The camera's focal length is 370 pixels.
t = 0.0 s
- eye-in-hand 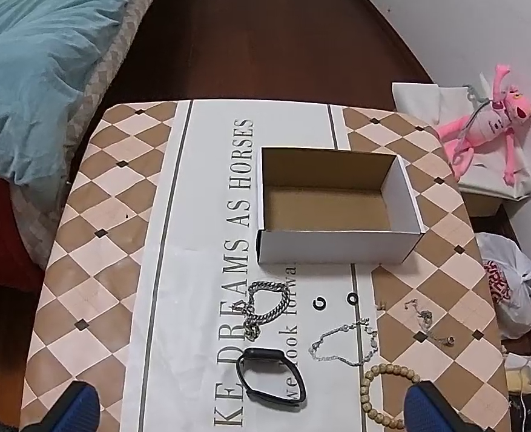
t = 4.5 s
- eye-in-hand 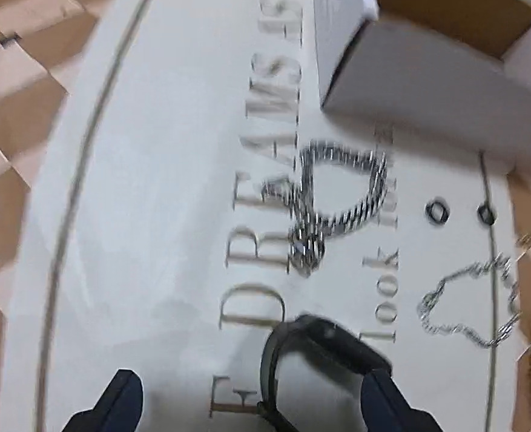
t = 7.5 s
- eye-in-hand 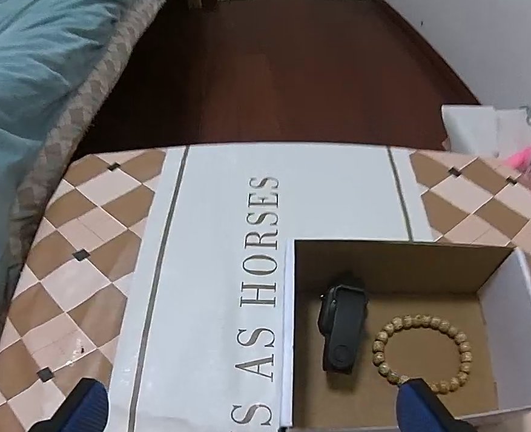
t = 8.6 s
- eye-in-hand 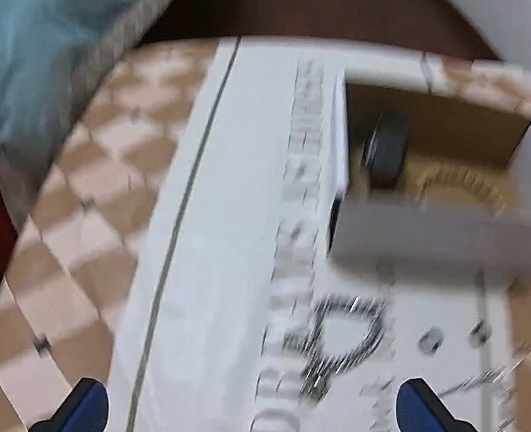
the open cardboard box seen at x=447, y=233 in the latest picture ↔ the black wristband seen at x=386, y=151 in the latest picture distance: 2.7 inches
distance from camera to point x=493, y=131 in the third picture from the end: 7.6 inches
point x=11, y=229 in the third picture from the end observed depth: 5.7 inches
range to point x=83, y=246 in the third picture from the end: 5.8 inches
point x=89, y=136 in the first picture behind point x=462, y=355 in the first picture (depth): 10.3 inches
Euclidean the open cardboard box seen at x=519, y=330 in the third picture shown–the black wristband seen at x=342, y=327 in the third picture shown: 5.5 inches
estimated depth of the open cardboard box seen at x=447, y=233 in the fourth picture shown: 8.2 inches
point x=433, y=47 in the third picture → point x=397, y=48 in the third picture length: 7.8 inches
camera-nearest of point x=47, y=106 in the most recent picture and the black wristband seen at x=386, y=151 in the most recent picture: The black wristband seen at x=386, y=151 in the most recent picture
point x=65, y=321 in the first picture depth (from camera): 14.4 inches
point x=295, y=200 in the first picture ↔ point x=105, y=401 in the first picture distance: 13.0 inches
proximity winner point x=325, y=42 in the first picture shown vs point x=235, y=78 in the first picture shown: Point x=235, y=78 in the first picture shown
